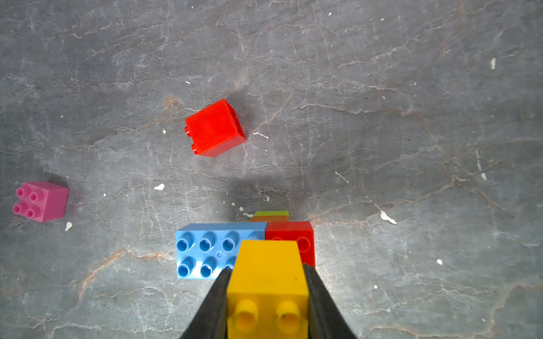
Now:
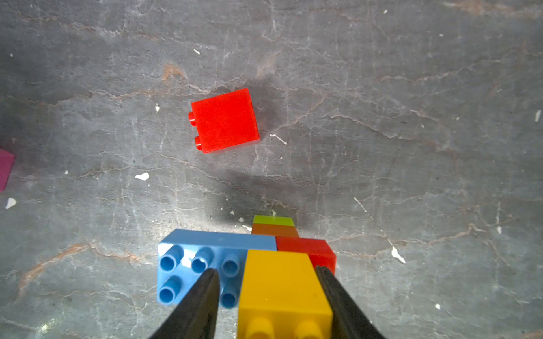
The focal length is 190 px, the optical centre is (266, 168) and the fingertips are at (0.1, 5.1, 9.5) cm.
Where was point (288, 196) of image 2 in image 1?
[277, 181]
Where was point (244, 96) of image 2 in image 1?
[223, 104]
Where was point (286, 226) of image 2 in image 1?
[276, 215]
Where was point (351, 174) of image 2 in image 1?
[328, 152]
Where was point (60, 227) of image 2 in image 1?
[104, 239]
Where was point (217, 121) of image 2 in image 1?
[205, 128]
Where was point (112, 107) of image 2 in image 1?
[132, 138]
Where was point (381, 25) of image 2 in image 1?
[329, 24]
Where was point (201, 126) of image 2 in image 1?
[194, 135]
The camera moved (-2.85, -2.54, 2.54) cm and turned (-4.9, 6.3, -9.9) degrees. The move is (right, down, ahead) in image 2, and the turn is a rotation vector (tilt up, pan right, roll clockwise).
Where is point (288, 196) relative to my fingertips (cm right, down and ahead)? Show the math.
Match in image 1: (277, 181)
Lens distortion: small
With the camera's turn undone = (277, 181) rotated by (4.9, -6.3, 9.9) degrees = (255, 165)
Parallax in x = 255 - 288 = -33 px
Pixels from centre = 255 - 266 = -11 px
Depth = (focal length × move right - pixels from centre × move ahead) / parallax = (190 × (-2.85) - (-11) × 2.54) / (-33) = (-541.5 - (-27.94)) / (-33) = -513.56 / (-33) = 15.6 cm
Right of the camera ≈ 1.9 cm
Down from the camera ≈ 2.1 cm
From the fingertips = (right, down, depth) - fingertips = (1.9, 2.1, 15.6) - (0.1, 5.1, 9.5) = (1.8, -3.0, 6.1) cm
Would closing now pinch that exact spot? no
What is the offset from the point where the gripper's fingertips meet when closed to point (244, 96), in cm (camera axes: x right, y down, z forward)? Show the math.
Match in image 1: (223, 104)
Lens distortion: small
With the camera's turn undone = (223, 104) rotated by (4.9, -6.3, 9.9) degrees = (213, 74)
Parallax in x = 213 - 244 = -31 px
Pixels from centre = 213 - 266 = -53 px
Depth = (focal length × move right - pixels from centre × move ahead) / parallax = (190 × (-2.85) - (-53) × 2.54) / (-31) = (-541.5 - (-134.62)) / (-31) = -406.88 / (-31) = 13.1 cm
Right of the camera ≈ -1.5 cm
Down from the camera ≈ -4.7 cm
From the fingertips = (right, down, depth) - fingertips = (-1.5, -4.7, 13.1) - (0.1, 5.1, 9.5) = (-1.6, -9.8, 3.6) cm
Would closing now pinch that exact spot? no
